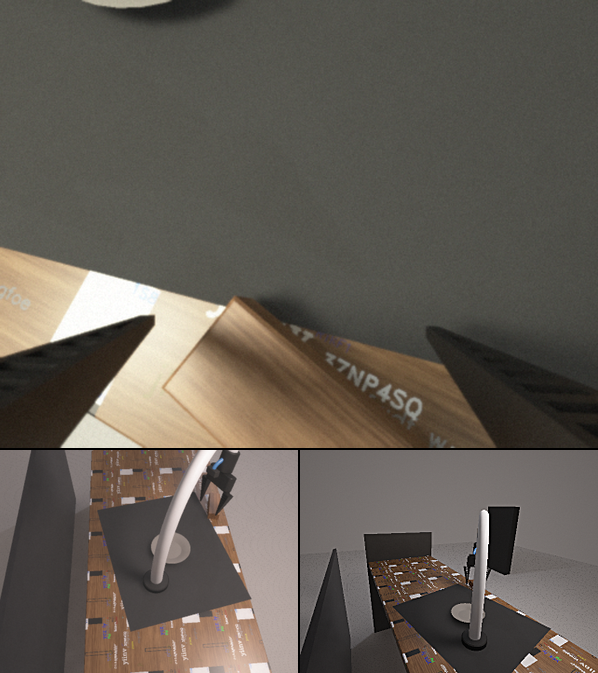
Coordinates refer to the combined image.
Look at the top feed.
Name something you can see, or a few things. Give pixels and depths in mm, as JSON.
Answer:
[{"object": "block", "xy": [275, 390], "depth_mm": 149}]

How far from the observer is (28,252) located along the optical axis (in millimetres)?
208

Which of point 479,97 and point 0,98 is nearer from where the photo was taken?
point 479,97

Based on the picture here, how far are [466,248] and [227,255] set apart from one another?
0.357 ft

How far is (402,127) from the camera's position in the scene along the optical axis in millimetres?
199

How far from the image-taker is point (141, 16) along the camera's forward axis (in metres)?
0.23

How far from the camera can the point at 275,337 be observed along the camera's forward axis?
0.15 metres

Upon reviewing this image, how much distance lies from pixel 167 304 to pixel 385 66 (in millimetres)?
157

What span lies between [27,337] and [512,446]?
0.679ft

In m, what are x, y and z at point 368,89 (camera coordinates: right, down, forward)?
(0.034, -0.067, 0.206)

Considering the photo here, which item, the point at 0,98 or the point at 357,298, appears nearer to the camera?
the point at 357,298

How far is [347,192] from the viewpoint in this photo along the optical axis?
0.20 metres

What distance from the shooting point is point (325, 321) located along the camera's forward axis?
7.27 inches

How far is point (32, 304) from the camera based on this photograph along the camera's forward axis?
0.664 ft

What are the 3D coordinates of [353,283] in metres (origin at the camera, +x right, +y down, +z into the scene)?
(0.024, 0.026, 0.187)

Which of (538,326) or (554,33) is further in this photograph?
(554,33)

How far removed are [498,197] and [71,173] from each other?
0.687 feet

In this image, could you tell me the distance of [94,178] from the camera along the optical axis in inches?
8.37
